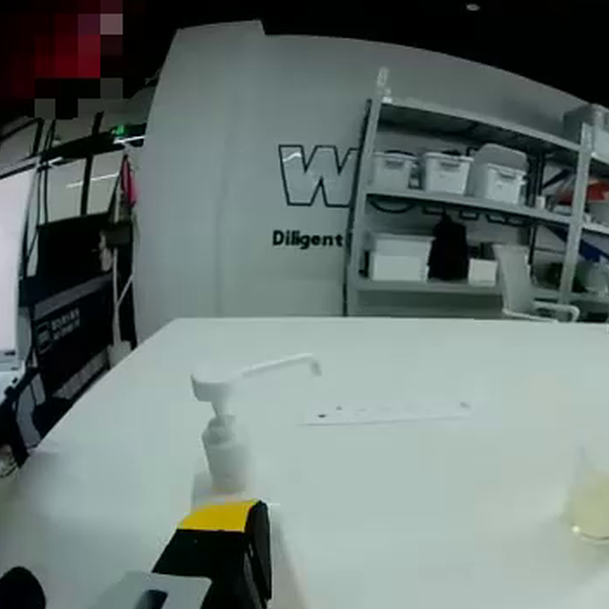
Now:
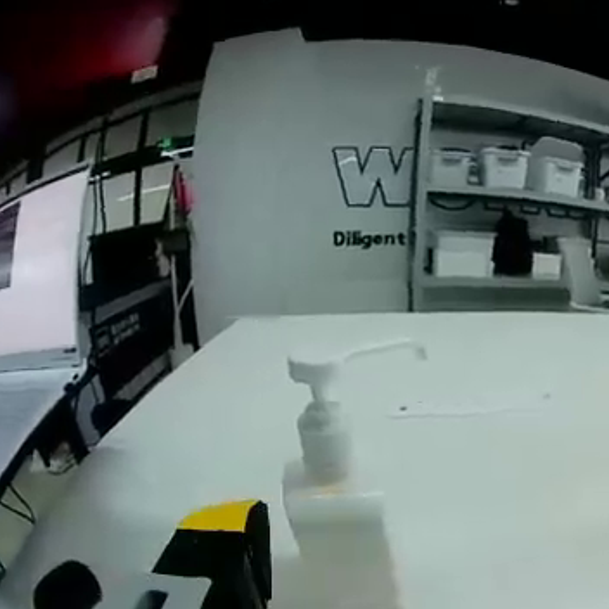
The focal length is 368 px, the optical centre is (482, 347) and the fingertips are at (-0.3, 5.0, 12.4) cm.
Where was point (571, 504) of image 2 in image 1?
[484, 514]
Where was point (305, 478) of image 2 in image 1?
[210, 488]
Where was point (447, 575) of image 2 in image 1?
[354, 583]
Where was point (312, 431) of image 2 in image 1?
[213, 445]
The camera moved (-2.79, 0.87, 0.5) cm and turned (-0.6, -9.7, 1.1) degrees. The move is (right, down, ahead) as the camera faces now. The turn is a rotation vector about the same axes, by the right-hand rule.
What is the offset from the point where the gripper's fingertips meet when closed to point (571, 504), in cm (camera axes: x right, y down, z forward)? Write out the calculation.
Same point in image 1: (484, 514)
Lens distortion: too large to triangulate
Depth by eye ≈ 34.3 cm
Right of the camera ≈ 9.1 cm
Down from the camera ≈ 16.0 cm
From the fingertips = (right, down, depth) − fingertips = (9.1, 16.0, 34.3) − (-0.3, 5.0, 12.4) = (9.4, 11.0, 21.9) cm
Between the fingers? no
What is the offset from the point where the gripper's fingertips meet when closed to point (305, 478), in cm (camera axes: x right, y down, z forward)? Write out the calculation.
Same point in image 1: (210, 488)
Lens distortion: too large to triangulate
Depth by eye ≈ 18.0 cm
Right of the camera ≈ -9.9 cm
Down from the camera ≈ 7.4 cm
From the fingertips = (right, down, depth) − fingertips = (-9.9, 7.4, 18.0) − (-0.3, 5.0, 12.4) = (-9.6, 2.4, 5.6) cm
Between the fingers? no
